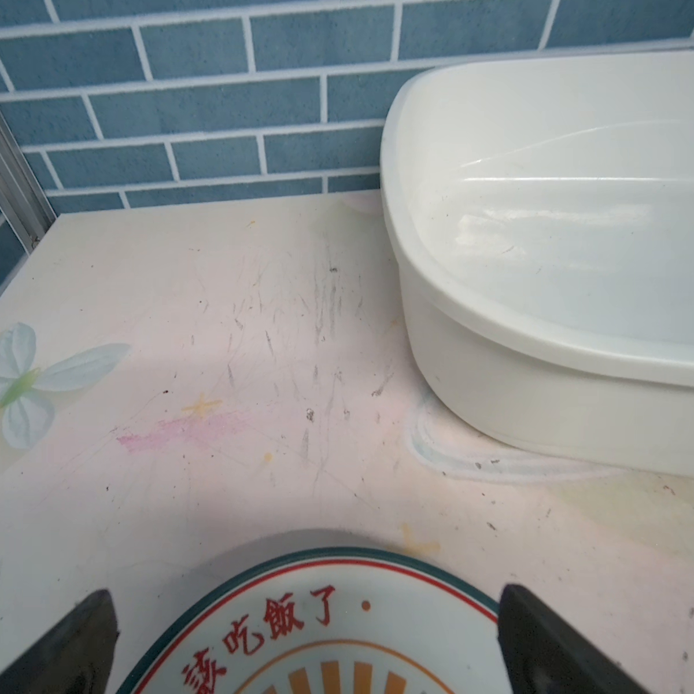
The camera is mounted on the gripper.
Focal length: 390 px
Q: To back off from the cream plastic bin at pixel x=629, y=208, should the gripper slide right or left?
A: left
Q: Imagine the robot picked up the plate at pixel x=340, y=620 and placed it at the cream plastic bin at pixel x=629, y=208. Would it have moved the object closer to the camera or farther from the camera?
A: farther
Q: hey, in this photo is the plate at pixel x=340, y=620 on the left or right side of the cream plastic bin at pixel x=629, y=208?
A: left
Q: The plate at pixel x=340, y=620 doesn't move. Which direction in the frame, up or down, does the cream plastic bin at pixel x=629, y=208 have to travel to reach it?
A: down
